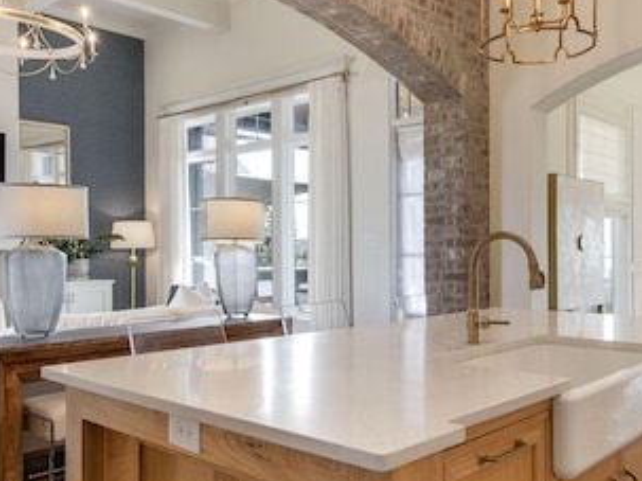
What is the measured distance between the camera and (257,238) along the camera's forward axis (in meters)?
4.57

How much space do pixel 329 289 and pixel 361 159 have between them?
1283 mm

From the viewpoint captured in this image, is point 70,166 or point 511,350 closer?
point 511,350

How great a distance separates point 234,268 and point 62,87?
5.19 meters

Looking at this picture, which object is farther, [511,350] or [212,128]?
[212,128]

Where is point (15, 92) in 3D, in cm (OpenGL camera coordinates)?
(-316, 155, -756)

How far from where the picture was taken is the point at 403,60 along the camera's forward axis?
4.33 meters

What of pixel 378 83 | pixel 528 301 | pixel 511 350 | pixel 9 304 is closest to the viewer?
pixel 511 350

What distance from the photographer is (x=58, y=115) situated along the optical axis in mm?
8451

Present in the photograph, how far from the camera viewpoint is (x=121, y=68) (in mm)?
9088

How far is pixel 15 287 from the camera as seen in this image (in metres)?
3.39

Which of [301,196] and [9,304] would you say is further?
[301,196]

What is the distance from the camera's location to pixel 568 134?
597 cm

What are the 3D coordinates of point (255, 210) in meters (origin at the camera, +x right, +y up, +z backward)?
(-0.42, 0.19, -4.62)

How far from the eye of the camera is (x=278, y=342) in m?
2.44

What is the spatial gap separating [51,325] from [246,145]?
187 inches

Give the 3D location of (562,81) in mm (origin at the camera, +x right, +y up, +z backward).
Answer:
(1592, 1044, -4411)

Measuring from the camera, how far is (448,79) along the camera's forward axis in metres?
4.45

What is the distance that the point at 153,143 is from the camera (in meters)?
9.15

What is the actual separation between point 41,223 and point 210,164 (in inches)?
208

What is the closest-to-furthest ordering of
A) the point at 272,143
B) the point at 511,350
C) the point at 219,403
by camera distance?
the point at 219,403 → the point at 511,350 → the point at 272,143

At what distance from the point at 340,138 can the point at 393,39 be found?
2.53 meters

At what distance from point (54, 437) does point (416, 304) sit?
11.8 feet
